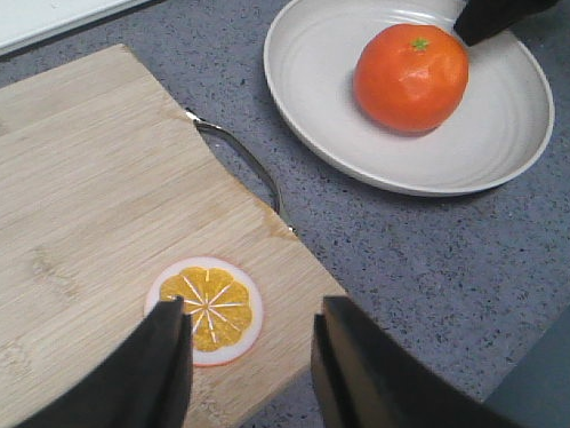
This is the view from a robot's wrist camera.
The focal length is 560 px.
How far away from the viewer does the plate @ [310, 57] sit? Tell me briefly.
414 millimetres.
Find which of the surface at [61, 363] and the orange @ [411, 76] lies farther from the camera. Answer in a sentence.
I think the orange @ [411, 76].
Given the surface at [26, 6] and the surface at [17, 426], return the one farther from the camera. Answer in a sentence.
That's the surface at [26, 6].
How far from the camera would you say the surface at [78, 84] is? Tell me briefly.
346 millimetres, roughly.
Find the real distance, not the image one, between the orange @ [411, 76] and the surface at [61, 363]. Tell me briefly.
Looks like 260 millimetres.
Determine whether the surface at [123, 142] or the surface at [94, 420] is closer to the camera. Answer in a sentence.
The surface at [94, 420] is in front.
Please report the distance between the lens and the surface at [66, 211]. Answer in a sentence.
It's roughly 297 millimetres from the lens.
